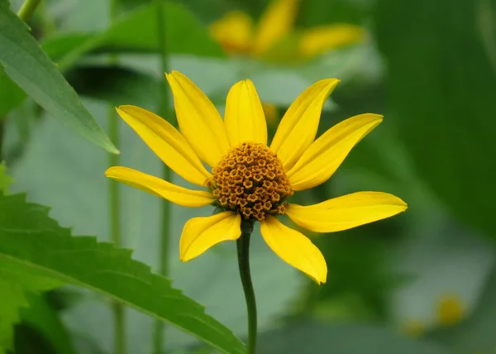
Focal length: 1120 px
- What's the depth of the yellow petal at (x=346, y=211) in this frame? No need to be exact. Use a full sentence.
- In this image, the depth of the yellow petal at (x=346, y=211) is roughly 217 millimetres.
- What's the camera's distance to the yellow flower at (x=254, y=168)? No need to be exact. Use a full sentence.
- Measured from the camera, the yellow flower at (x=254, y=168) is 235 millimetres away.
- Tell me if the spot at (x=104, y=282) is nearer to the camera than 110 millimetres. (yes/no)
- no
